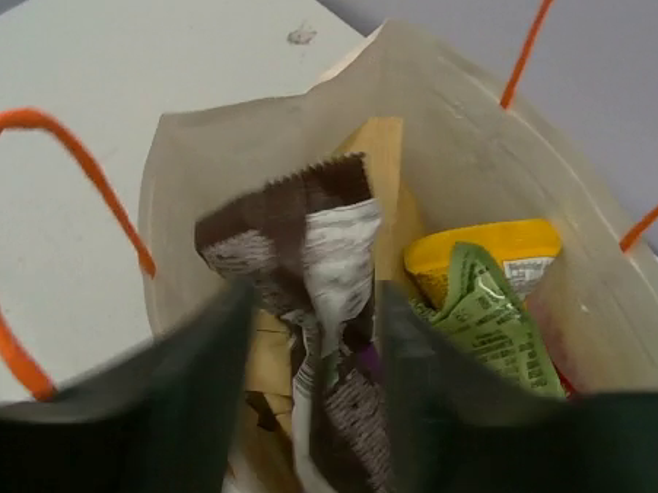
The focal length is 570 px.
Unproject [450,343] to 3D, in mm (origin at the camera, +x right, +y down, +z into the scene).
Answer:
(21, 17, 99)

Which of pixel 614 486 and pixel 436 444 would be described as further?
pixel 436 444

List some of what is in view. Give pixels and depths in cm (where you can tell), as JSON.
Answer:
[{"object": "yellow pouch", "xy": [508, 237], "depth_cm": 23.4}, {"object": "dark brown bar wrapper", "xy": [324, 251]}, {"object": "bag", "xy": [499, 164], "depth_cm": 24.7}, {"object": "green packet", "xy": [492, 331], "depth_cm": 19.6}]

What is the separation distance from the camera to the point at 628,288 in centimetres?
20.3

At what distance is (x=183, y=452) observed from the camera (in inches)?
3.23

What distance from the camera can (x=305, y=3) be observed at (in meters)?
0.638

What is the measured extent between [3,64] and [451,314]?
610 mm

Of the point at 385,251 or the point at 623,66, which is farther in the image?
the point at 623,66

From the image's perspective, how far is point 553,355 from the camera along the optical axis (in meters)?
0.253

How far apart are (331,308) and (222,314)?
0.232 ft

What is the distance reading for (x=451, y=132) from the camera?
10.12 inches

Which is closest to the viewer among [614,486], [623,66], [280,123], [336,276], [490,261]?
[614,486]

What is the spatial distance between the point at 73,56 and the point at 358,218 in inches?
22.16

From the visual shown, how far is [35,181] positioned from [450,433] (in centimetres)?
57.1

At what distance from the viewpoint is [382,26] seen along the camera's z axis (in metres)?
0.245

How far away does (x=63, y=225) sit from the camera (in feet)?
1.690

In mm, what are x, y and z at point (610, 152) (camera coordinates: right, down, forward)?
(229, -77, 457)

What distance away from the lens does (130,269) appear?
49.2 centimetres
